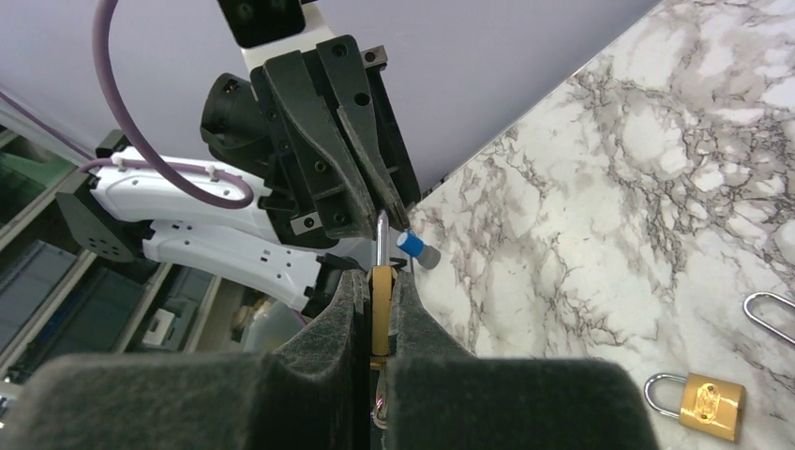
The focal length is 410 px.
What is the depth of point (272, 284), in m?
0.484
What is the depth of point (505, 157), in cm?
60.8
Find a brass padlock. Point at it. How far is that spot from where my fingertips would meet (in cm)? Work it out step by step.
Where the fingertips would meet: pixel (385, 279), depth ≈ 14.9 cm
Brass padlock: pixel (713, 397), depth ≈ 26.8 cm
Ahead = object depth - fingertip depth = 26.8 - 14.9 = 11.9 cm
Right of the fingertips ≈ 21.4 cm
Down from the fingertips ≈ 9.5 cm
Total distance = sqrt(ahead^2 + right^2 + down^2) = sqrt(11.9^2 + 21.4^2 + 9.5^2) = 26.3 cm
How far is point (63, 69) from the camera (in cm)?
59.4
